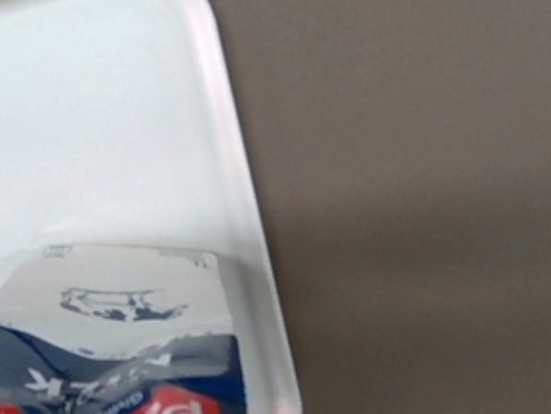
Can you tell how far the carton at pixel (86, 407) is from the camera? I'd estimate 0.125 metres.
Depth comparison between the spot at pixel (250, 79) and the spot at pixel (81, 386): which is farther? The spot at pixel (250, 79) lies farther out.
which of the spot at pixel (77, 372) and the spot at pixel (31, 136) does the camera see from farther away The spot at pixel (31, 136) is the farther one.
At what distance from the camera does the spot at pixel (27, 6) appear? Looks like 0.280 metres.
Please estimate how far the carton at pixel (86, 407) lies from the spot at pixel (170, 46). About 0.190 metres, straight-line.
